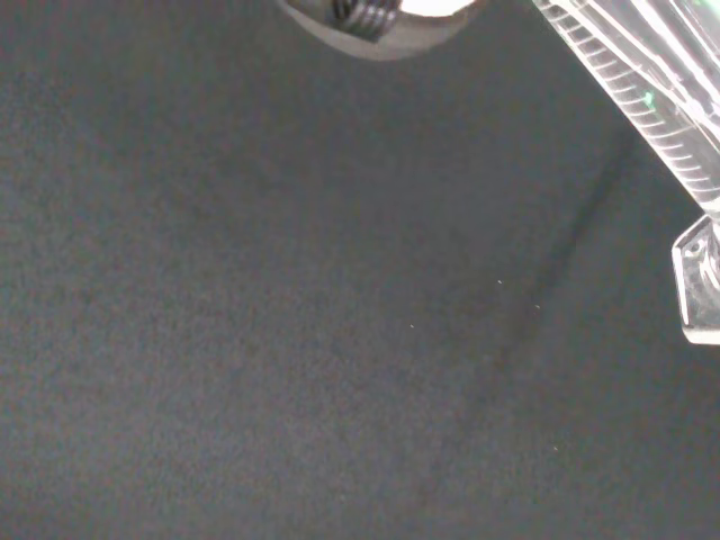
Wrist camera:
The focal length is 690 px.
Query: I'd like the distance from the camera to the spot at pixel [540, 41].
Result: It's roughly 10.3 in from the lens.
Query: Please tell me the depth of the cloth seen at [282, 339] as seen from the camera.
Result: 10.9 in from the camera.
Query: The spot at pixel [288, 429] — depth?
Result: It's roughly 11.1 in from the lens.
